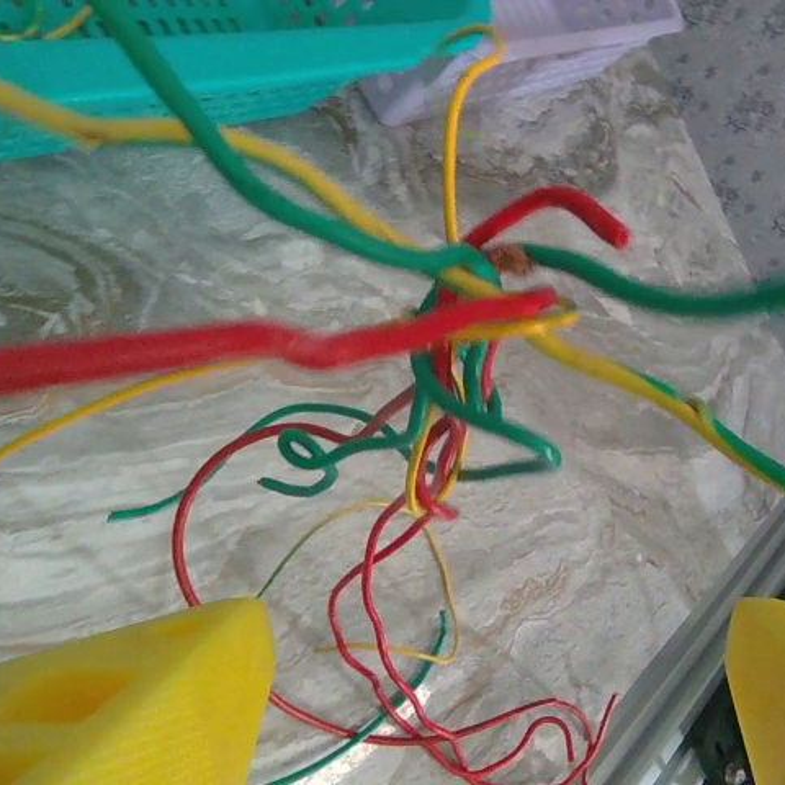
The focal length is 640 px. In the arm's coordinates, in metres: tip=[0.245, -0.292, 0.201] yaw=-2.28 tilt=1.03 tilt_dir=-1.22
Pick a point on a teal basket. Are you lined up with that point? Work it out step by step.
Teal basket: at (255, 58)
Spot straight below the gripper: (169, 648)
Gap right in the picture ~ -0.033 m, after correcting for the viewing angle (in raw pixels, the point is right of the landing spot)
Gap up in the picture ~ 0.160 m
Picture right, in the arm's axes = (cos(yaw), sin(yaw)) = (cos(-2.28), sin(-2.28)) = (-0.651, -0.759)
Picture up, in the arm's axes = (-sin(yaw), cos(yaw)) = (0.759, -0.651)
Move = gap right * picture right + gap up * picture up = -0.033 * (-0.651, -0.759) + 0.160 * (0.759, -0.651) = (0.143, -0.079) m
New position = tip + move = (0.245, -0.292) + (0.143, -0.079) = (0.388, -0.371) m
Distance to move = sqrt(0.143**2 + (-0.079)**2) = 0.163 m
Lined up (within 0.02 m)? 0.163 >= 0.02, so no
